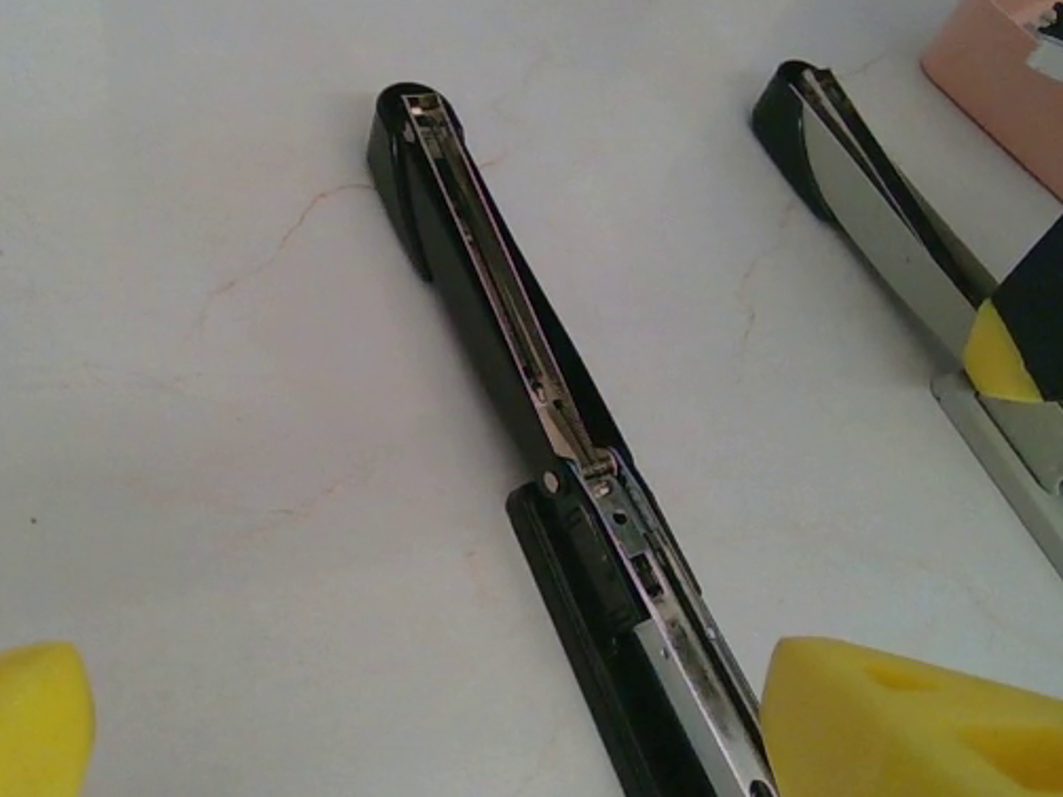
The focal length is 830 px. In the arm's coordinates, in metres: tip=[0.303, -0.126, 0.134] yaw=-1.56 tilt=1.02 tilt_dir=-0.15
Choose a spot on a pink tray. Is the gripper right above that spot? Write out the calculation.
Pink tray: at (1034, 115)
Spot straight below the gripper: (299, 785)
Gap right in the picture ≈ 0.304 m
Gap up in the picture ≈ 0.270 m
Picture right, in the arm's axes = (cos(yaw), sin(yaw)) = (cos(-1.56), sin(-1.56)) = (0.011, -1.000)
Picture up, in the arm's axes = (-sin(yaw), cos(yaw)) = (1.000, 0.011)
Move = gap right × picture right + gap up × picture up = 0.304 × (0.011, -1.000) + 0.270 × (1.000, 0.011) = (0.273, -0.301) m
Target = tip + move = (0.303, -0.126) + (0.273, -0.301) = (0.576, -0.427) m
Length of the move = √(0.273² + (-0.301)²) = 0.406 m
Lined up (within 0.02 m)? 0.406 ≥ 0.02, so no
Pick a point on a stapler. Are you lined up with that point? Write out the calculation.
Stapler: at (1011, 337)
Spot straight below the gripper: (299, 785)
Gap right in the picture ≈ 0.205 m
Gap up in the picture ≈ 0.123 m
Picture right, in the arm's axes = (cos(yaw), sin(yaw)) = (cos(-1.56), sin(-1.56)) = (0.011, -1.000)
Picture up, in the arm's axes = (-sin(yaw), cos(yaw)) = (1.000, 0.011)
Move = gap right × picture right + gap up × picture up = 0.205 × (0.011, -1.000) + 0.123 × (1.000, 0.011) = (0.125, -0.204) m
Target = tip + move = (0.303, -0.126) + (0.125, -0.204) = (0.428, -0.330) m
Length of the move = √(0.125² + (-0.204)²) = 0.239 m
Lined up (within 0.02 m)? 0.239 ≥ 0.02, so no
